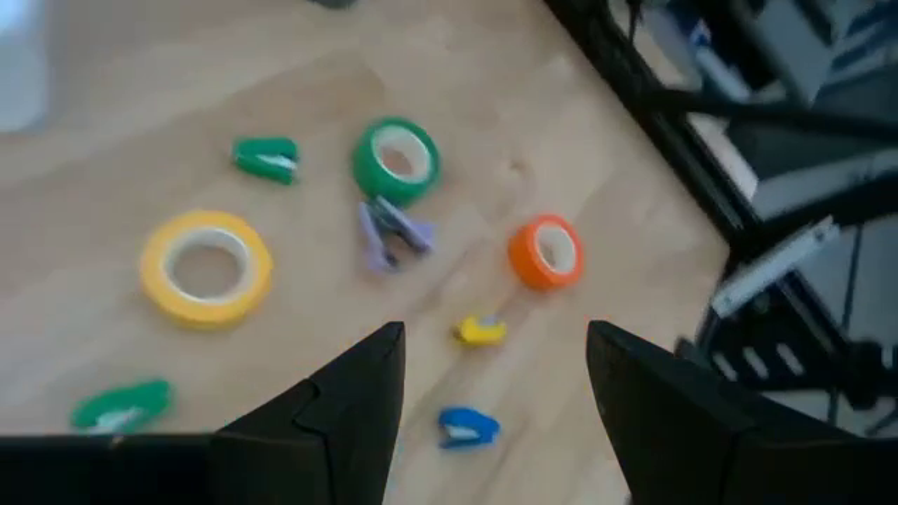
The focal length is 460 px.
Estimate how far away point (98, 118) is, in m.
0.26
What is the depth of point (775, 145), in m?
0.80
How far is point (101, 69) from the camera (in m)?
0.26
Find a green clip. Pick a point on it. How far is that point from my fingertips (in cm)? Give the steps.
Where the fingertips would meet: at (494, 336), depth ≈ 11.0 cm
Green clip: at (267, 156), depth ≈ 28.3 cm
Ahead = object depth − fingertip depth = 28.3 − 11.0 = 17.3 cm
Right of the fingertips ≈ -12.6 cm
Down from the fingertips ≈ -8.2 cm
Straight-line distance = √(ahead² + right² + down²) = √(17.3² + (-12.6)² + (-8.2)²) = 22.9 cm
